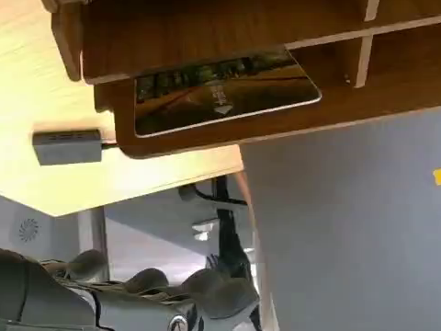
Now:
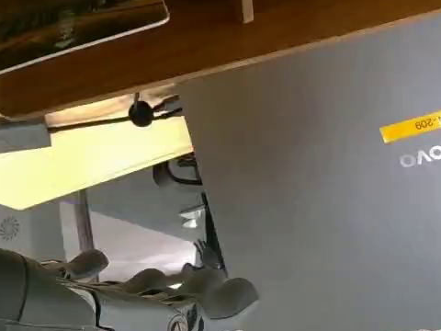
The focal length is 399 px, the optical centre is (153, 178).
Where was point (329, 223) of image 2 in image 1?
[377, 259]
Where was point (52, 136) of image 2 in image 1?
[104, 152]
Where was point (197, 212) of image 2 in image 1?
[210, 226]
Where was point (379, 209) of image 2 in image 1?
[429, 249]
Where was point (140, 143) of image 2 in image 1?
[186, 162]
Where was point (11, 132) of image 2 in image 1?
[67, 147]
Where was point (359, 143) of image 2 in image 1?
[411, 184]
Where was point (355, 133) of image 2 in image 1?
[407, 174]
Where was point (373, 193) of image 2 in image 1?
[423, 233]
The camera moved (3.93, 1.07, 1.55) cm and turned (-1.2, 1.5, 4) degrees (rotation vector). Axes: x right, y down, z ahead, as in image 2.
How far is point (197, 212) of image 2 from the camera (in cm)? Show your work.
Same point in image 1: (210, 226)
Lens distortion: small
With the camera's turn undone = (210, 226) rotated by (1.2, -1.5, -4) degrees = (202, 214)
Parallax in x = 202 - 197 = 5 px, too small to triangulate
Depth by eye ≈ 354.7 cm
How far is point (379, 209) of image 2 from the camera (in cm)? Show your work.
Same point in image 1: (429, 249)
Lens distortion: small
With the camera's turn undone = (429, 249) rotated by (1.2, -1.5, -4) degrees = (417, 221)
Parallax in x = 417 - 379 = 38 px
Pixels from centre = 417 - 153 = 264 px
Depth = (focal length · move right - pixels from centre · move ahead) / parallax = (399 · 3.93 - 264 · 1.55) / 38 = (1568.07 - 409.2) / 38 = 1158.87 / 38 = 30.5 cm
